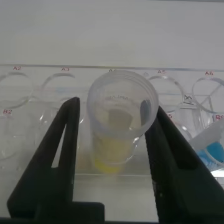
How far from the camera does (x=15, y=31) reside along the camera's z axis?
0.854 ft

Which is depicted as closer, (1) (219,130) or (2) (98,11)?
(1) (219,130)

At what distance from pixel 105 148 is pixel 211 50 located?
22.8 centimetres

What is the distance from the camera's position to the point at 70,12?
283mm

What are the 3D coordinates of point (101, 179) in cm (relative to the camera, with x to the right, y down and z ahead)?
(-1.0, 6.4, 18.9)

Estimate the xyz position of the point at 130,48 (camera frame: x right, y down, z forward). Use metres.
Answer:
(0.024, -0.081, 0.262)

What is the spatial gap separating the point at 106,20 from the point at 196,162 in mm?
252

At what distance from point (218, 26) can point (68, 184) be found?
309mm

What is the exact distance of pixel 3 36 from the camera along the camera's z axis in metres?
0.26

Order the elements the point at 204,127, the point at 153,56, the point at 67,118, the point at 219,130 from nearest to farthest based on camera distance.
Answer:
the point at 67,118 < the point at 219,130 < the point at 204,127 < the point at 153,56

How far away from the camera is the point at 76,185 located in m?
0.18

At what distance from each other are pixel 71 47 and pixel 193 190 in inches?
9.04

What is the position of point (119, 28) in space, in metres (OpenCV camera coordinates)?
(0.009, -0.113, 0.277)

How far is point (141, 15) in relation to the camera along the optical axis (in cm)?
29.0

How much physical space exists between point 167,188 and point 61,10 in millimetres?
286

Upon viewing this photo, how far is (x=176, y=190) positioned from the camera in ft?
0.23

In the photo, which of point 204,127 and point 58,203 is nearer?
point 58,203

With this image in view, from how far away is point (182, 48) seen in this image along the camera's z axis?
0.27 meters

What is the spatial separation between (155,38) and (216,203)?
9.60 inches

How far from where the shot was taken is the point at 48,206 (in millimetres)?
63

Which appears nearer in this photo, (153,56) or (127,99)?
(127,99)

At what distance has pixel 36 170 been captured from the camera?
0.07 m

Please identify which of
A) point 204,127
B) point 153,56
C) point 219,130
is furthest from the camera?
point 153,56
